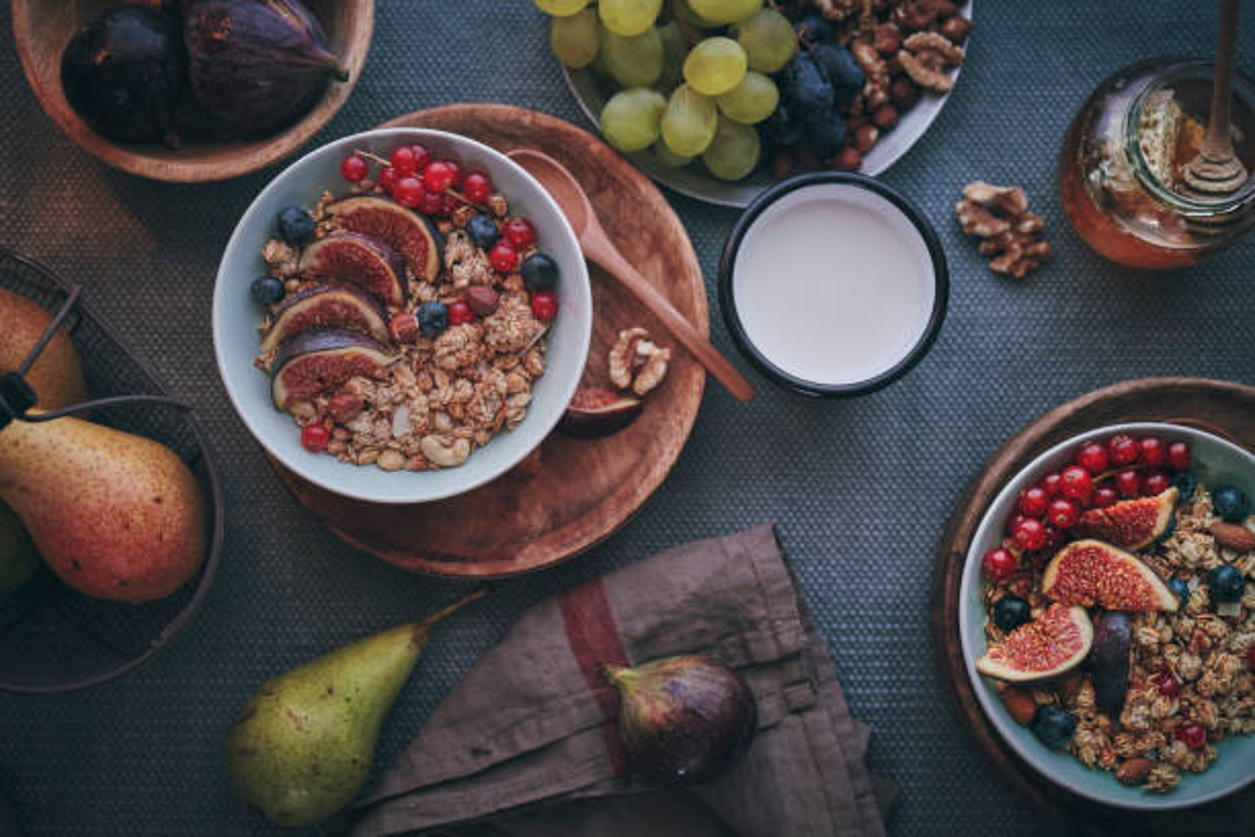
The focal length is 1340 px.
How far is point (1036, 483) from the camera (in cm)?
54.5
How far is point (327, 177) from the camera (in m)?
0.527
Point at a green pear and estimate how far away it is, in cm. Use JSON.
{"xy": [322, 725], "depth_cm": 53.9}
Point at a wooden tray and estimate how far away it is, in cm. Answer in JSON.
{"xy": [562, 466], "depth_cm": 55.6}
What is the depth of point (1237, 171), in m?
0.527
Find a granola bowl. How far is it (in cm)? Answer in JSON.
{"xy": [402, 323], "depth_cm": 52.0}
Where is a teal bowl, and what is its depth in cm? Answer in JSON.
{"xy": [973, 632], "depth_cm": 54.1}
